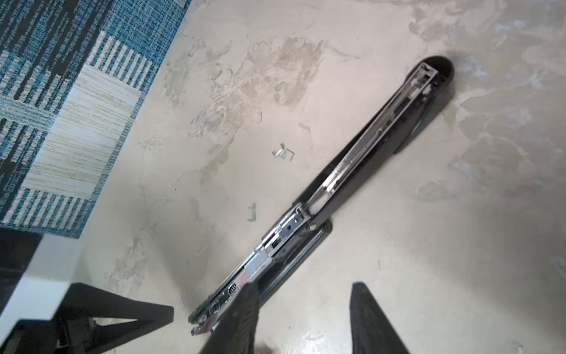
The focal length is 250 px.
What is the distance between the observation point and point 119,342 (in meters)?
0.244

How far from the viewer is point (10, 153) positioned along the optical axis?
50.9 cm

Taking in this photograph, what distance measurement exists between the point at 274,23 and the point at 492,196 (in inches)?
12.20

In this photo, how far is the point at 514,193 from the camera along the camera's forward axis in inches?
5.53

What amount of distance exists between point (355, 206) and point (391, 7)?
17.8 cm

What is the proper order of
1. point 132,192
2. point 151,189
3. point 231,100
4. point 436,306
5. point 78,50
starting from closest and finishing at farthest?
point 436,306 → point 231,100 → point 151,189 → point 132,192 → point 78,50

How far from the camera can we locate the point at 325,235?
211mm

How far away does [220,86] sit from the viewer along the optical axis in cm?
37.6

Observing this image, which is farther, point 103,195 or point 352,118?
point 103,195

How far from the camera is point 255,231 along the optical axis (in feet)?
0.864

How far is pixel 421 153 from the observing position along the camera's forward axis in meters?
0.178

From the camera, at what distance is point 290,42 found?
11.88 inches

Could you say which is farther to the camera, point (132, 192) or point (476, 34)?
point (132, 192)

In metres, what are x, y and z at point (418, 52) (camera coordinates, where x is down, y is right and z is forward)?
(-0.097, 0.113, 0.196)

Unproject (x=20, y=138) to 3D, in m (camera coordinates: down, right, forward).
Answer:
(-0.070, -0.481, 0.510)

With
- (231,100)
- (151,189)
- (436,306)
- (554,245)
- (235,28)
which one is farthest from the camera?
(151,189)

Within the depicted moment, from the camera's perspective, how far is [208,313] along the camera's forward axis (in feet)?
0.763

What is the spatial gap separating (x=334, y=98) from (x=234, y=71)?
187mm

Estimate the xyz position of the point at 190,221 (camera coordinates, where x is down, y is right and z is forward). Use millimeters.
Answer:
(50, -113, 337)

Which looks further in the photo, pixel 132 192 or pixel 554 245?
pixel 132 192

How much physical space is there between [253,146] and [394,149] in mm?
163

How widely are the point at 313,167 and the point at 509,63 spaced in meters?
0.162

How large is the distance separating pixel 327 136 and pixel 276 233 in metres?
0.093
